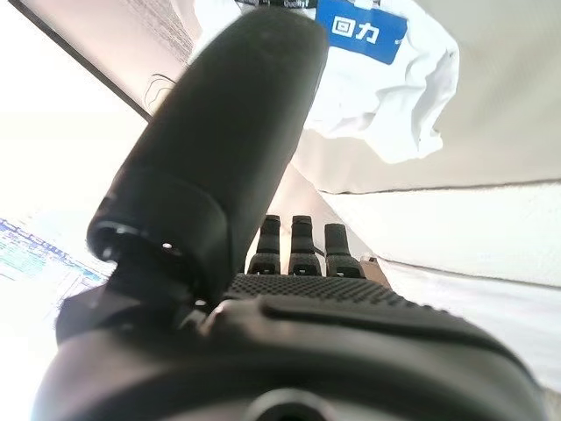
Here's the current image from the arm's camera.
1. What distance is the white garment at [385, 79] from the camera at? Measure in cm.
36.9 cm
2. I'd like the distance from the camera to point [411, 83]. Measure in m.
0.359 m
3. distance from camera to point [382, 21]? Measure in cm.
31.9 cm
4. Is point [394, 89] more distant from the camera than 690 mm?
No
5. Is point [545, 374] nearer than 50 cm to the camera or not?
No
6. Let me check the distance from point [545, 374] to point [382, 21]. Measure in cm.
119.4 cm
